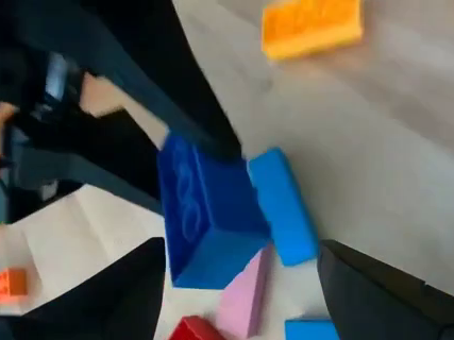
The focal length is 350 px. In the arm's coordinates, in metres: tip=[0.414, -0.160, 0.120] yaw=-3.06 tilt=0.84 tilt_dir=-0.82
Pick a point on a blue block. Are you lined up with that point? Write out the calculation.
Blue block: at (216, 224)
Going straight down, the gripper lands at: (233, 254)
Gap right in the image: about 0.004 m
Gap up in the image: about 0.007 m
Image right, in the arm's axes = (cos(yaw), sin(yaw)) = (cos(-3.06), sin(-3.06)) = (-0.997, -0.082)
Image up, in the arm's axes = (-sin(yaw), cos(yaw)) = (0.082, -0.997)
Move = gap right * image right + gap up * image up = 0.004 * (-0.997, -0.082) + 0.007 * (0.082, -0.997) = (-0.003, -0.007) m
New position = tip + move = (0.414, -0.160) + (-0.003, -0.007) = (0.411, -0.167) m
Length of the move = sqrt((-0.003)^2 + (-0.007)^2) = 0.008 m
Lined up (within 0.02 m)? 0.008 < 0.02, so yes
